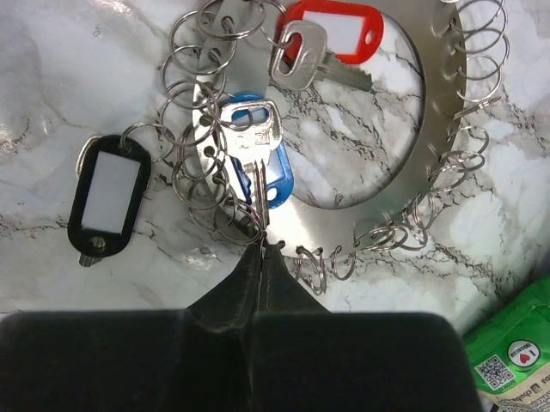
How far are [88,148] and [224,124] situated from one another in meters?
0.049

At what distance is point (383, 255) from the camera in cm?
19.9

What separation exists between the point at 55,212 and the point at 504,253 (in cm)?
28.5

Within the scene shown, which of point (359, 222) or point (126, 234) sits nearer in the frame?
point (126, 234)

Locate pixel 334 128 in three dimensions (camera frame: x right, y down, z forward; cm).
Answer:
(2.6, -3.6, 15.4)

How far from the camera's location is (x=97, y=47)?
109mm

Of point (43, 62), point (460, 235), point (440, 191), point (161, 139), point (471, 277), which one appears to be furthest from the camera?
point (471, 277)

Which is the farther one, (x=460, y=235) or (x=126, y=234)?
(x=460, y=235)

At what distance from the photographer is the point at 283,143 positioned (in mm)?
142

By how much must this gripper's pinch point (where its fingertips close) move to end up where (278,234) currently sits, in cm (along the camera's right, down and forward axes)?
(0.6, -0.7, 1.2)

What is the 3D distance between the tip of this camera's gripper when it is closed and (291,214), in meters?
0.024

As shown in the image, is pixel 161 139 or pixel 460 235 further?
pixel 460 235

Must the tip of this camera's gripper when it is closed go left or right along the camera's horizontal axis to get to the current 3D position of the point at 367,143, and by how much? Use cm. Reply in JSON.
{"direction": "right", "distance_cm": 5.0}

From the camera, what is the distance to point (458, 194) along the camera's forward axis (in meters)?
0.205

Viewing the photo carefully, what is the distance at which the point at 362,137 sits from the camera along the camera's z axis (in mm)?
162

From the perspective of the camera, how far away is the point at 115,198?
0.421 feet

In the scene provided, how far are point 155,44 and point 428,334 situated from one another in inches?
4.77

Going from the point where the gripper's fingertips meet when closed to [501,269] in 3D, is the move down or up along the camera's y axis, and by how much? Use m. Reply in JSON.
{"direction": "down", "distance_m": 0.028}

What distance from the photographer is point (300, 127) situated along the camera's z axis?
0.147 metres

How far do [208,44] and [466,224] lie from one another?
0.630 feet

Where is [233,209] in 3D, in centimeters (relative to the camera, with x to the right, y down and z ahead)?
(-1.9, 0.1, 14.5)

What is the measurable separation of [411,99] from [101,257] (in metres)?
0.157

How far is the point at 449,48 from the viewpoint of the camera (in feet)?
0.522

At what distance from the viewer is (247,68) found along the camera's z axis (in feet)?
0.406

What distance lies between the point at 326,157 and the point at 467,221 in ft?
0.402

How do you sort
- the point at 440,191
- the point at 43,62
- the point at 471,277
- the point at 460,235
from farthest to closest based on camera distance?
the point at 471,277
the point at 460,235
the point at 440,191
the point at 43,62

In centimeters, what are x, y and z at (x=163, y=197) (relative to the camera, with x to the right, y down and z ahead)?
(-4.6, -0.4, 13.6)
